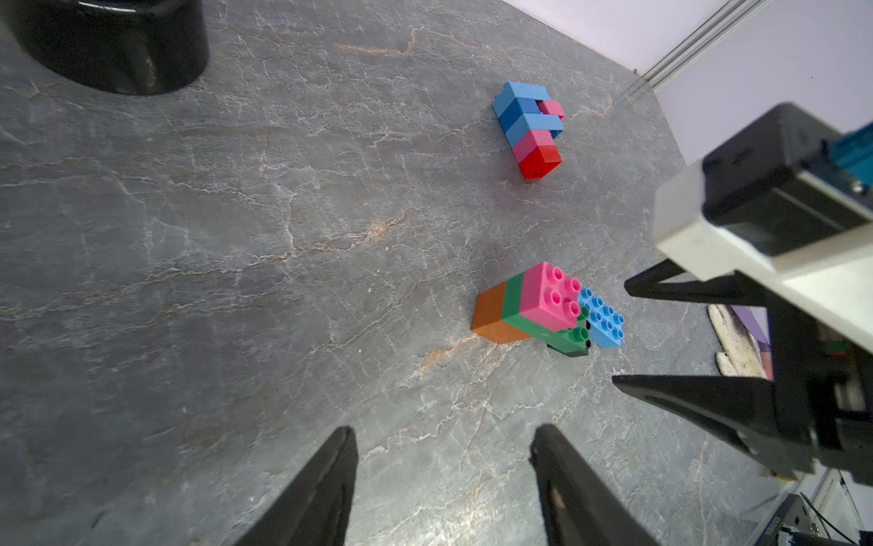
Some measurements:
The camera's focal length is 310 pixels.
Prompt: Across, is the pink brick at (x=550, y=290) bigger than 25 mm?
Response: Yep.

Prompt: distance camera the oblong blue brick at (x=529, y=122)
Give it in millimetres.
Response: 330 mm.

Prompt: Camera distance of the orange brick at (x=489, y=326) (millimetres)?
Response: 237 mm.

